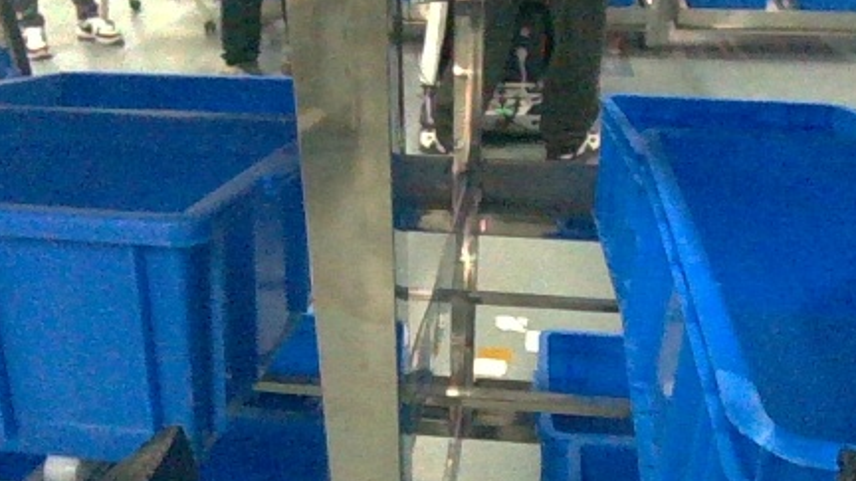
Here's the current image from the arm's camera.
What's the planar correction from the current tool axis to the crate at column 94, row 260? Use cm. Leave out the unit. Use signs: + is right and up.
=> (-21.4, -16.6)
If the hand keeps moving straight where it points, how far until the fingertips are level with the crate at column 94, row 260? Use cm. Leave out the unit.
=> 31.9
